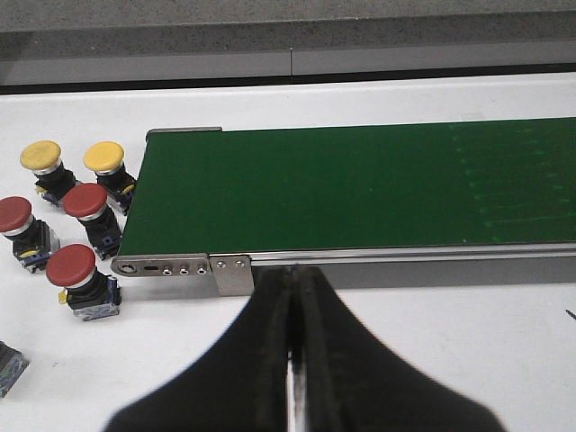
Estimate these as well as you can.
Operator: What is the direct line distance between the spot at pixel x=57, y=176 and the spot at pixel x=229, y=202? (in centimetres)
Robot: around 19.1 centimeters
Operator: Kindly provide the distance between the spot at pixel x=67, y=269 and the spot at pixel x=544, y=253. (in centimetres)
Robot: around 38.9 centimeters
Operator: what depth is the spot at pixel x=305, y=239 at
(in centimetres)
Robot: around 37.1 centimeters
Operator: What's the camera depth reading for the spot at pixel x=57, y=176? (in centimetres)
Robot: around 45.3 centimeters
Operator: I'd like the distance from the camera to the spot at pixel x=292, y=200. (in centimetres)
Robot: around 39.9 centimeters
